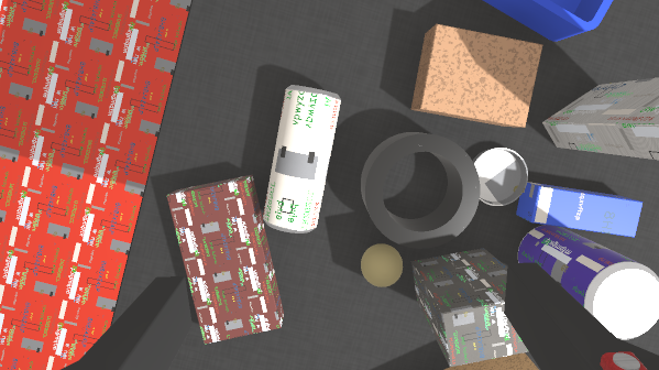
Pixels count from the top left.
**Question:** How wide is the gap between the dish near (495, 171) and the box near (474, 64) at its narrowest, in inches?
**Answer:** 0.9

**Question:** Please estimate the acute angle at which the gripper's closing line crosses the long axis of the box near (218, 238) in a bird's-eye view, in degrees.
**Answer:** 81

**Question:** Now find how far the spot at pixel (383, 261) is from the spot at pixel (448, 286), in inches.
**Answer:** 2.6

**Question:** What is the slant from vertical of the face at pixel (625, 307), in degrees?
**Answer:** 90

